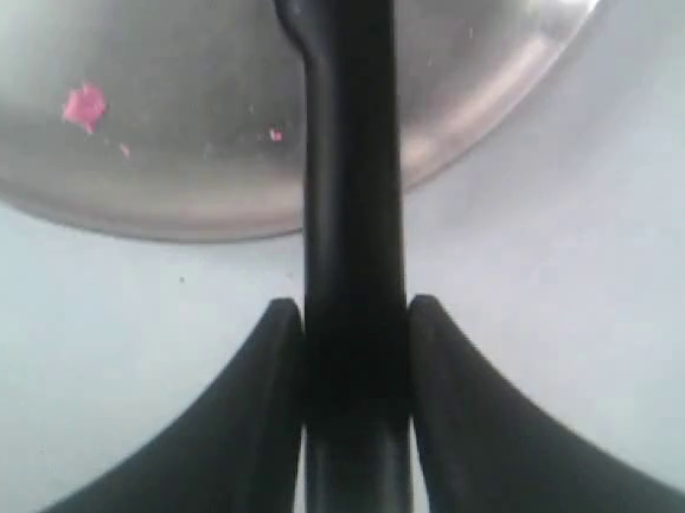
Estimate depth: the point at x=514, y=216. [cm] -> 21.3cm
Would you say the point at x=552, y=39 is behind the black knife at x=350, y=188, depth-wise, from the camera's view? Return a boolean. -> true
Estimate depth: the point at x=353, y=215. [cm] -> 11.2cm
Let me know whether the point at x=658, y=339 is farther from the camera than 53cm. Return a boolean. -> false
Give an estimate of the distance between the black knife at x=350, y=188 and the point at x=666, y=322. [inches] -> 7.0in
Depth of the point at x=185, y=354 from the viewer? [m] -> 0.222m
